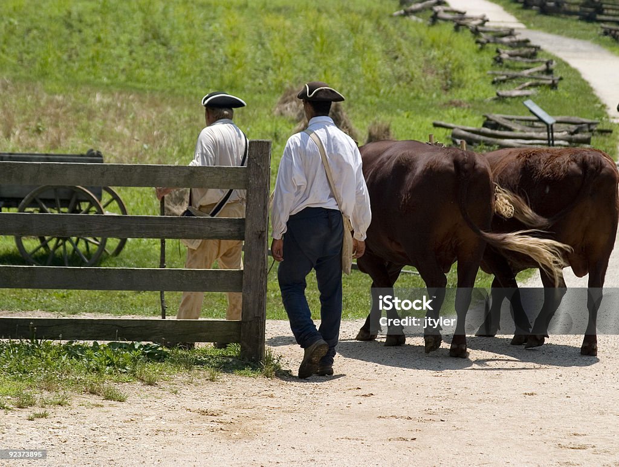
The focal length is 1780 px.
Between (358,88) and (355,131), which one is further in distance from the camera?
(358,88)

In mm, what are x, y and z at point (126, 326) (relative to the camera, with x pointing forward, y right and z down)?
(12836, -1320, 670)

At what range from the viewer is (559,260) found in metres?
14.7

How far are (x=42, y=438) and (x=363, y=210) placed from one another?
4571 mm

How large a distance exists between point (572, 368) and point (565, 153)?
228 cm

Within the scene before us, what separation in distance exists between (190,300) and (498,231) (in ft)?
10.2

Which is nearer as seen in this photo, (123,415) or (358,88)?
(123,415)

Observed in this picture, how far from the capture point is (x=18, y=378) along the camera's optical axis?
11359 millimetres

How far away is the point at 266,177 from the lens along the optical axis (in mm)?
12820

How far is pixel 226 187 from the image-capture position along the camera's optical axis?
12.8 metres

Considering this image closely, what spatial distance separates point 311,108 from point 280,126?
88.7ft

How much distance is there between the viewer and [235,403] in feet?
36.5

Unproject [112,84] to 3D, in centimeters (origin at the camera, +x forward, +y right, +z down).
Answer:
(4831, -533, -404)

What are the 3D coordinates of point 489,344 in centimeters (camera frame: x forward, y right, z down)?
(1656, 167, 103)

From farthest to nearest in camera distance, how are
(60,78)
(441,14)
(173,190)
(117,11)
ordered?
(441,14), (117,11), (60,78), (173,190)

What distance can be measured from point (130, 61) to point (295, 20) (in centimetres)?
1113

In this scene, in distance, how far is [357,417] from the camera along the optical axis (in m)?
10.7

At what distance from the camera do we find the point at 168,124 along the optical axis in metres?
40.3

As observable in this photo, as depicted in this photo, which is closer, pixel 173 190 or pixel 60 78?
pixel 173 190

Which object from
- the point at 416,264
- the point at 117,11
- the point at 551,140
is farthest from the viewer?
the point at 117,11

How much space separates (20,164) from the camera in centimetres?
1270

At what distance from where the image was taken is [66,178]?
1268cm

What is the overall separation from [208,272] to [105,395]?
6.92 ft
